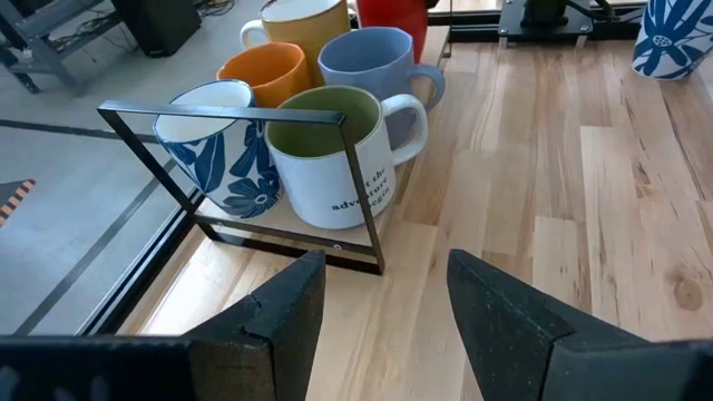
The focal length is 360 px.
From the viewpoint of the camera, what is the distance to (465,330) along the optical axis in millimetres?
93

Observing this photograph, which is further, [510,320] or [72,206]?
[72,206]

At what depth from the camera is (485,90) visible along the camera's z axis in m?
0.49

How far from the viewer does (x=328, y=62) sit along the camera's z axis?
0.35 meters

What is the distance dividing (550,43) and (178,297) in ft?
1.98

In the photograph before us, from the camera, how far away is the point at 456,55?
1.862 feet

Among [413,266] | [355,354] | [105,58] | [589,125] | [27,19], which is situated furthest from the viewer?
[105,58]

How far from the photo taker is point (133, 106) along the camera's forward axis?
255 mm

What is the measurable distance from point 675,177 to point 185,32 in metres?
3.75

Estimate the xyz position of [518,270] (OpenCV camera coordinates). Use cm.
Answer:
(13.9, 5.8, 31.4)

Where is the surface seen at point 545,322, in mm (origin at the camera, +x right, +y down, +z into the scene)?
(33, 21, 64)

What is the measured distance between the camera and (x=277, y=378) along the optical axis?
62 mm

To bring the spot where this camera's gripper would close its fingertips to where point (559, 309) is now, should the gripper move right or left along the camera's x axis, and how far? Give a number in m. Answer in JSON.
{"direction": "right", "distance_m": 0.029}

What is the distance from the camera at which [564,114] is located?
43.3cm

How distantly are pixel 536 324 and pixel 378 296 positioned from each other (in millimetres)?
265

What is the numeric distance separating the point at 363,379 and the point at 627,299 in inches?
8.53

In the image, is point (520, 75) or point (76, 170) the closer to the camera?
point (520, 75)

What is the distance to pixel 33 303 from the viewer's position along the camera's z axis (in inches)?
58.43

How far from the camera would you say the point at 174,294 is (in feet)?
1.18

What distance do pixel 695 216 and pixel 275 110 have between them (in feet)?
1.21

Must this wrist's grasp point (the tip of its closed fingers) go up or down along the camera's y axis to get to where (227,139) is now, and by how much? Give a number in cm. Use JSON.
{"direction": "up", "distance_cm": 6.8}

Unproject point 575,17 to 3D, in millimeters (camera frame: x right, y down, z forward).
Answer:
(322, -278, 531)

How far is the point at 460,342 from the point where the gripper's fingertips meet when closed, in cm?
20.8

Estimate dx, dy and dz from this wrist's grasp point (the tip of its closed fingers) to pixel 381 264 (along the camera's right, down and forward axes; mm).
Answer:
(10, 35, 217)

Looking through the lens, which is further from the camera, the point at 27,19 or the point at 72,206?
the point at 27,19

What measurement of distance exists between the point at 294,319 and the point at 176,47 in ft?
12.19

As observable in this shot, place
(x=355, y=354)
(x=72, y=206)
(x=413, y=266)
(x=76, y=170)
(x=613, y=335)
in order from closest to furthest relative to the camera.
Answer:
(x=613, y=335) < (x=355, y=354) < (x=413, y=266) < (x=72, y=206) < (x=76, y=170)
